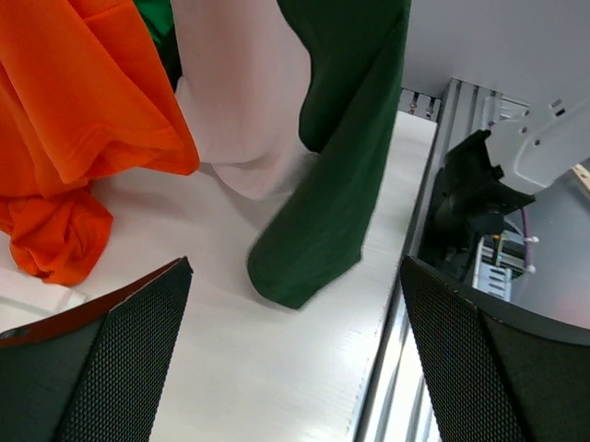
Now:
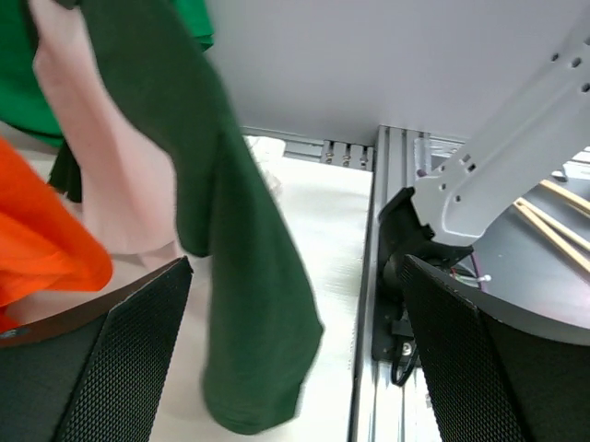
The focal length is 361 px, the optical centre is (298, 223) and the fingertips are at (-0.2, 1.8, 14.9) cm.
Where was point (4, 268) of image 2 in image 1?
[117, 139]
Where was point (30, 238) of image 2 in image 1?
[151, 109]
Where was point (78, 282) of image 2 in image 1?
[172, 164]
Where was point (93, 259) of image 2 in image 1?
[188, 146]
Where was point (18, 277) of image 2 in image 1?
[124, 150]
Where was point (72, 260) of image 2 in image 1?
[178, 137]
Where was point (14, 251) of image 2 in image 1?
[135, 120]
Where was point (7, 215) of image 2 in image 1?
[134, 83]
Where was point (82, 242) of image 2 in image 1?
[182, 128]
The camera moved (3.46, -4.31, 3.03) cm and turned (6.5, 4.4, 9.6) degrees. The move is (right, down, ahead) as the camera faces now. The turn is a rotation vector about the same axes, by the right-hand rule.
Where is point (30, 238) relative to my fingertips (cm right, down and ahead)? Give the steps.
Same point in image 1: (151, 109)
Lens distortion: small
Without the rotation = (151, 109) rotated by (-6.5, -4.4, -9.6) degrees = (108, 178)
Shift in x = 108 − 30 = 78 px
Pixels from centre = 108 − 298 = -190 px
Depth = (focal length × move right − pixels from centre × move ahead) ÷ shift = (361 × 3.46 − (-190) × 3.03) ÷ 78 = (1249.06 − (-575.7)) ÷ 78 = 1824.76 ÷ 78 = 23.4 cm
Right of the camera ≈ -17.5 cm
Down from the camera ≈ 1.0 cm
Offset = (right, down, depth) − fingertips = (-17.5, 1.0, 23.4) − (-0.2, 1.8, 14.9) = (-17.3, -0.8, 8.5) cm
Between the fingers? no
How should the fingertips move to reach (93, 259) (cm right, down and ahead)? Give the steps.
Same point in image 1: (188, 146)
Lens distortion: small
Without the rotation = (188, 146) rotated by (-6.5, -4.4, -9.6) degrees = (151, 208)
Shift in x = 151 − 93 = 58 px
Pixels from centre = 151 − 298 = -147 px
Depth = (focal length × move right − pixels from centre × move ahead) ÷ shift = (361 × 3.46 − (-147) × 3.03) ÷ 58 = (1249.06 − (-445.41)) ÷ 58 = 1694.47 ÷ 58 = 29.2 cm
Right of the camera ≈ -16.7 cm
Down from the camera ≈ 2.9 cm
Offset = (right, down, depth) − fingertips = (-16.7, 2.9, 29.2) − (-0.2, 1.8, 14.9) = (-16.5, 1.1, 14.3) cm
Between the fingers? no
